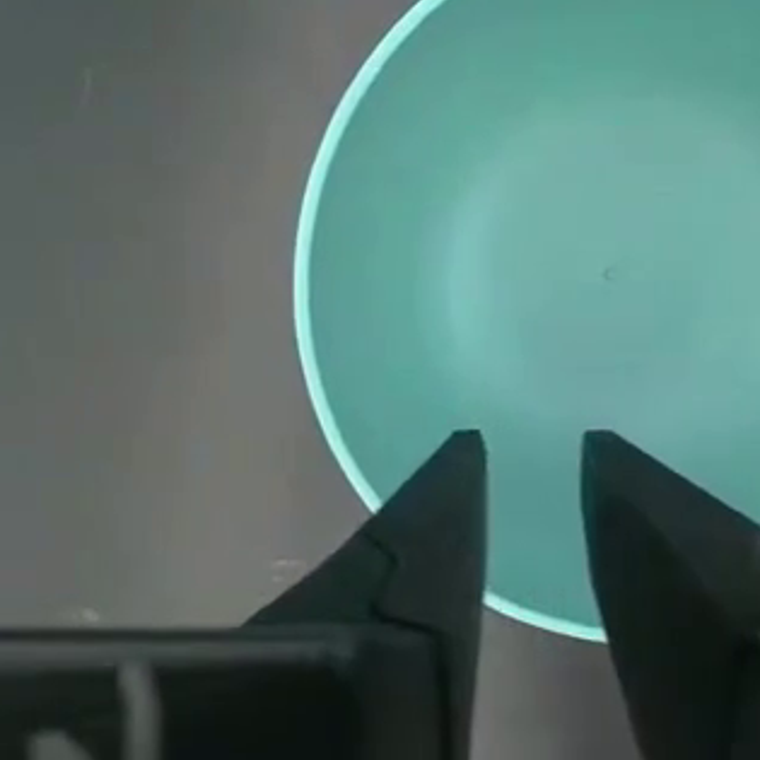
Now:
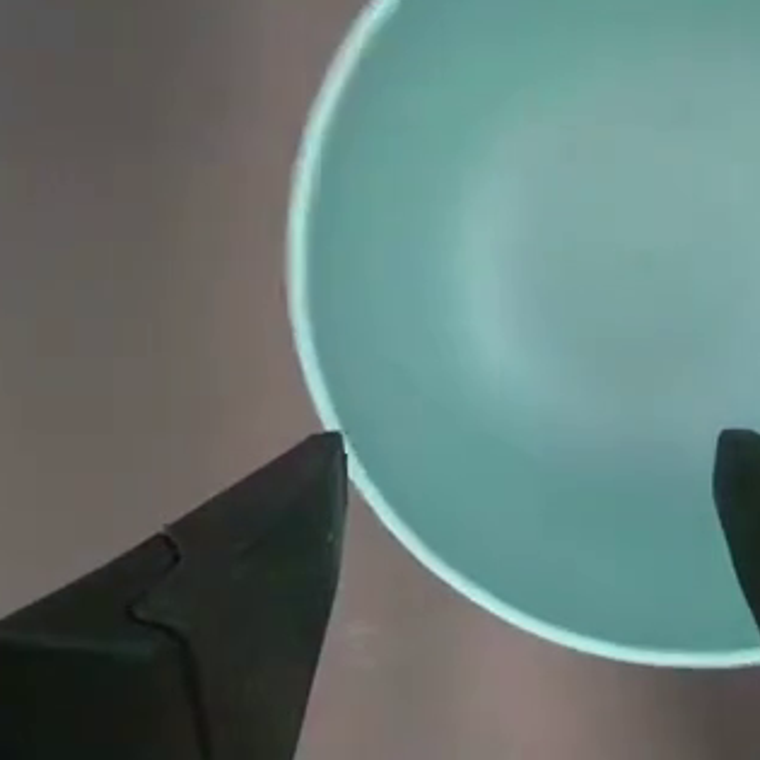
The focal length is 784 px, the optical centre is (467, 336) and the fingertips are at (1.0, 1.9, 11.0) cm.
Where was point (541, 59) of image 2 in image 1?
[553, 82]
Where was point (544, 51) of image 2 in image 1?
[556, 76]
